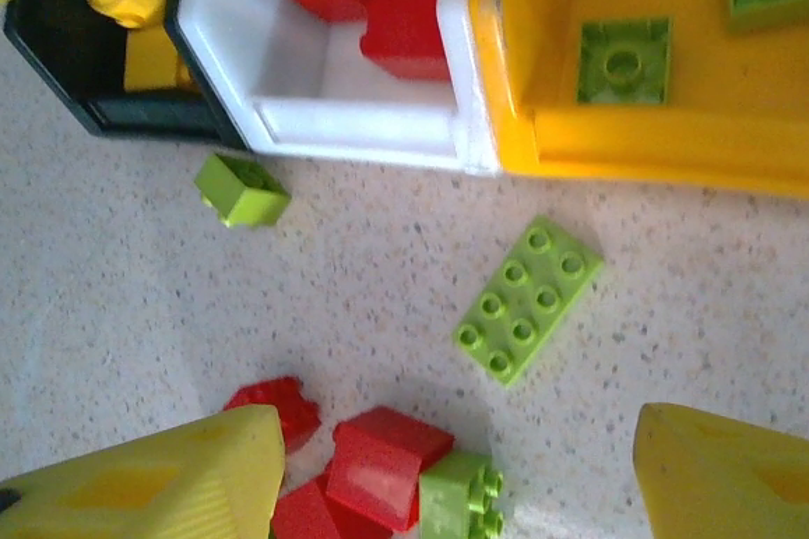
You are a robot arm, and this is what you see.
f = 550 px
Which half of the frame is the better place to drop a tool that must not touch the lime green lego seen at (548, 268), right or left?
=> left
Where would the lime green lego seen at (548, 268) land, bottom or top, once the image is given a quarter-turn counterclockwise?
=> top
